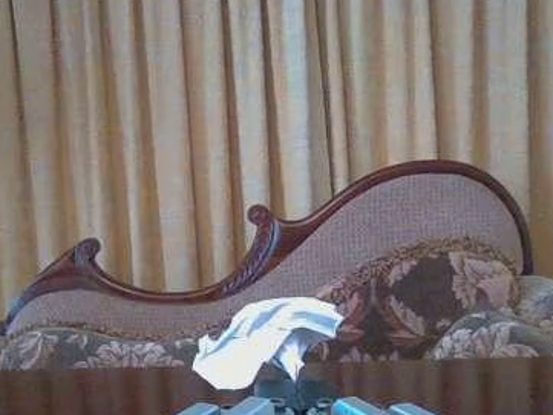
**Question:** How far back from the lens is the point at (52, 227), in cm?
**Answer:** 246.7 centimeters

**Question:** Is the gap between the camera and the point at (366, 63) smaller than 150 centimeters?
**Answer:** no

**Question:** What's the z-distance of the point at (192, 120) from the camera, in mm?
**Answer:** 2409 millimeters

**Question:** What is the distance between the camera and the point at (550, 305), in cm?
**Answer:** 142.1 centimeters

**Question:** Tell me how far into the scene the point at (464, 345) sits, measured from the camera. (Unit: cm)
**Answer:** 119.0 centimeters

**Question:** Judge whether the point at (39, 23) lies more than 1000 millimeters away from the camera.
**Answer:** yes

